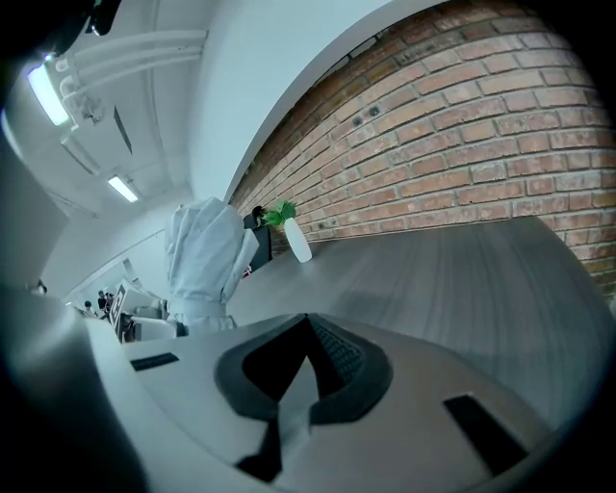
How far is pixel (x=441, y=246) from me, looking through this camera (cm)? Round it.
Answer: It's 32 centimetres away.
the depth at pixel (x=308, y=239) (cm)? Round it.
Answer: Pixel (x=308, y=239) sits about 95 centimetres away.
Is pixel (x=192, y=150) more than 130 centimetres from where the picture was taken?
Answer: Yes
